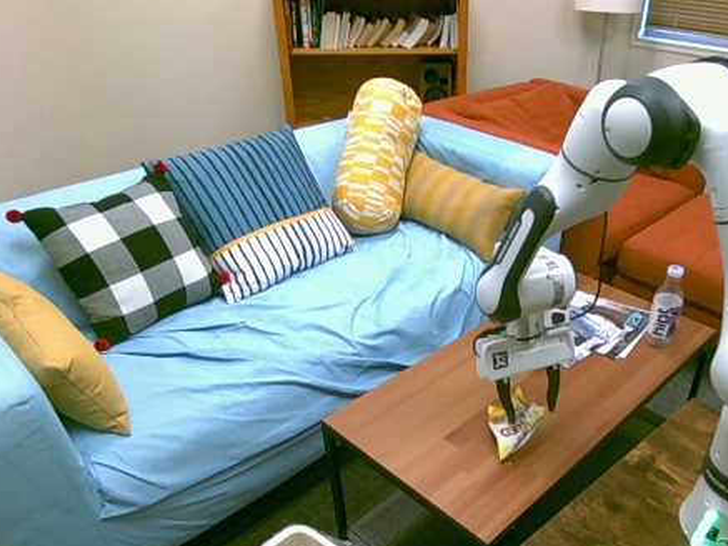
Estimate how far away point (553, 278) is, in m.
1.10
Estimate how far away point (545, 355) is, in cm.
125.5
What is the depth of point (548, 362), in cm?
126.1
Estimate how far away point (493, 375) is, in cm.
122.0
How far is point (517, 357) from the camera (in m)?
1.23
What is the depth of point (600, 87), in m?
0.87
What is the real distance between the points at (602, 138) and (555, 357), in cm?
48.7
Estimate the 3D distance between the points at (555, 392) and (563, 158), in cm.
50.0
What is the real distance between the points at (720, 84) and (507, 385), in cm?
64.0
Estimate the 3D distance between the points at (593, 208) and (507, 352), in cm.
35.5
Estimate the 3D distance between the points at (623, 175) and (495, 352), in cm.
41.6
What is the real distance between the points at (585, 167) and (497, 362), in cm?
42.4
